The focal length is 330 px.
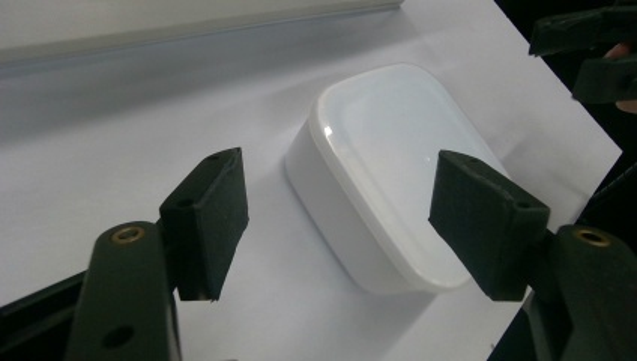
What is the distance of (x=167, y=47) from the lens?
21.5 cm

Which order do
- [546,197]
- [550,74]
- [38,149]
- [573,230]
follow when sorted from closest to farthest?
[573,230] → [38,149] → [546,197] → [550,74]

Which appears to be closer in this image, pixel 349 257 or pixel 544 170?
pixel 349 257

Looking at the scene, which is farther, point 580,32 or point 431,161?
point 580,32

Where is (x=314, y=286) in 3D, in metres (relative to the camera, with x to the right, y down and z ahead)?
(-0.002, 0.062, 0.192)

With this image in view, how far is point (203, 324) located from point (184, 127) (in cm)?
11.3

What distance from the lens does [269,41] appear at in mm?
257

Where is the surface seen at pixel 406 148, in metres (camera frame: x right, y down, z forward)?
(0.048, -0.018, 0.179)

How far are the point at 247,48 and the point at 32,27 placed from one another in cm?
12.3

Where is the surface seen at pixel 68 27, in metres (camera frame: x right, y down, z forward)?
(-0.137, -0.084, 0.177)

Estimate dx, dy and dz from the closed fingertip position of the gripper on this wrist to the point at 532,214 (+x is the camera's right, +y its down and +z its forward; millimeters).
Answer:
(42, 12, -37)

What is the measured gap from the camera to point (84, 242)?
0.152m

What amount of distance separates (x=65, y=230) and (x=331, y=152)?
130 mm

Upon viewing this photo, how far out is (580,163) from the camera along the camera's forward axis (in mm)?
399

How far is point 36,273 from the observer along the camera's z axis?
0.140 metres

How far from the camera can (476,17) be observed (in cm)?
44.4

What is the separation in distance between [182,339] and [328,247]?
3.72 inches

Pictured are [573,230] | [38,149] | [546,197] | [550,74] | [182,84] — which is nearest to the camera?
[573,230]

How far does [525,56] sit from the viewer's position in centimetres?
45.8

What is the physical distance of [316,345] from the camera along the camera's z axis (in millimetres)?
178

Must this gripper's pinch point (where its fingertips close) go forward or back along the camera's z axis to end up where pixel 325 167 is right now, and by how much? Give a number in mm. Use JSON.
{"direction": "forward", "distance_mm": 59}

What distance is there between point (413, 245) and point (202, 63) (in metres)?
0.179

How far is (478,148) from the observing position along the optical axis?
0.676 ft

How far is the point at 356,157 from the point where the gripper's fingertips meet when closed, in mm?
56

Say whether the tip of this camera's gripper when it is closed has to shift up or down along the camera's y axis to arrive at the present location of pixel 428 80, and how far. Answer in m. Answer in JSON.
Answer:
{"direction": "up", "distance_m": 0.060}

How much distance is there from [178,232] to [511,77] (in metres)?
0.463
